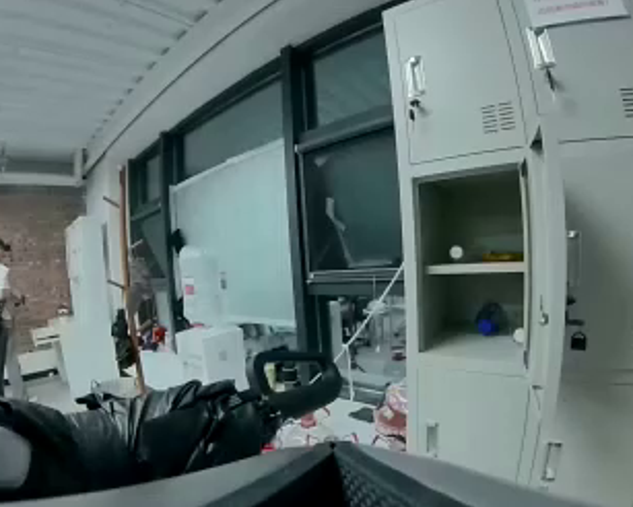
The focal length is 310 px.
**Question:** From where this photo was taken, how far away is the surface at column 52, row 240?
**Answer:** 309.5 centimeters

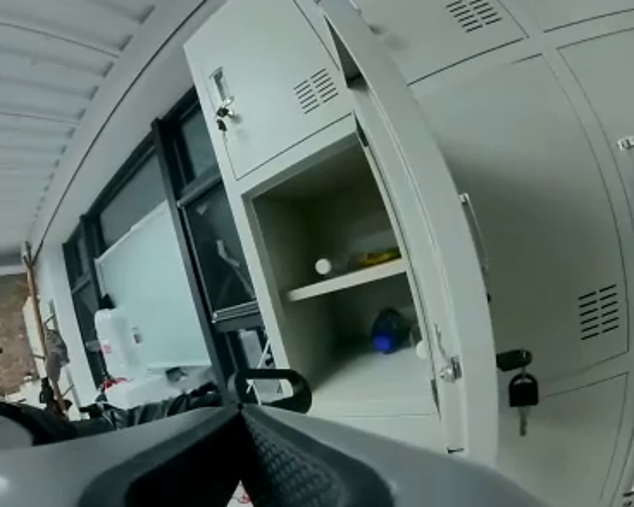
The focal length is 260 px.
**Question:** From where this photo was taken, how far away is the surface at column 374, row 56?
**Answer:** 14.9 centimeters

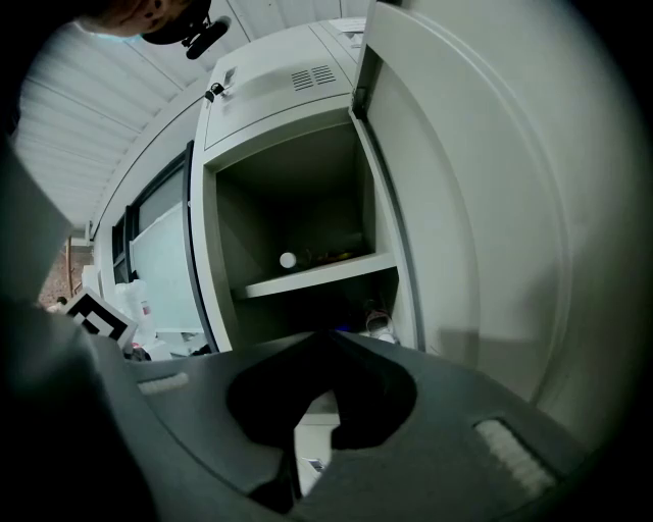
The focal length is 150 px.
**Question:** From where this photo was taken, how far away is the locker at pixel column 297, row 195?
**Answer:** 45.2 centimeters

